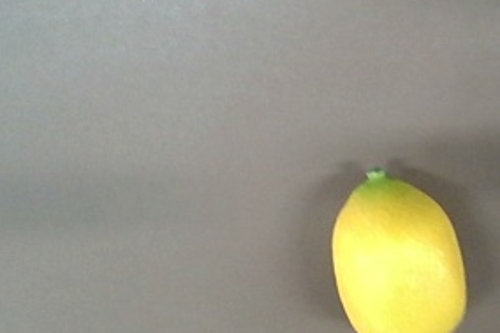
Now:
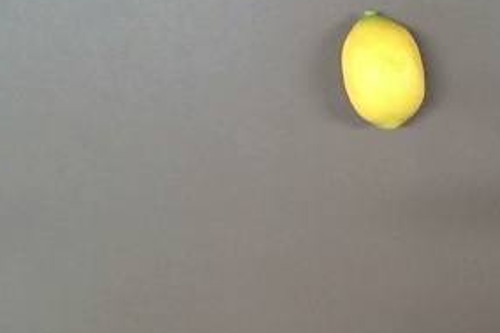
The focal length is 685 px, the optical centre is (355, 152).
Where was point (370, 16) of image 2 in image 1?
[376, 184]
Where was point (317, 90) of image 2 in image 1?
[298, 273]
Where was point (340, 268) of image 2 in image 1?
out of view
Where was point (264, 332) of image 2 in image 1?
out of view
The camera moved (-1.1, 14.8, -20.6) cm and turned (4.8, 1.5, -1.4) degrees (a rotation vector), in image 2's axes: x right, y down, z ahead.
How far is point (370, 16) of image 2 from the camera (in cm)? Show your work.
Match in image 1: (376, 184)
Lens distortion: small
Without the rotation = (376, 184) rotated by (-4.8, -1.5, 1.4) degrees = (357, 242)
Parallax in y = 242 - 16 = 226 px
Pixels from centre = 242 - 152 = 90 px
Depth = (focal length * move down - pixels from centre * move ahead) / parallax = (685 * 14.8 - 90 * (-20.6)) / 226 = (10138 - (-1854)) / 226 = 11992 / 226 = 53.1 cm
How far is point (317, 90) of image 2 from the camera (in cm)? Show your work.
Match in image 1: (298, 273)
Lens distortion: small
Without the rotation = (298, 273) rotated by (-4.8, -1.5, 1.4) degrees = (275, 332)
Parallax in y = 332 - 90 = 242 px
Pixels from centre = 332 - 152 = 180 px
Depth = (focal length * move down - pixels from centre * move ahead) / parallax = (685 * 14.8 - 180 * (-20.6)) / 242 = (10138 - (-3708)) / 242 = 13846 / 242 = 57.2 cm
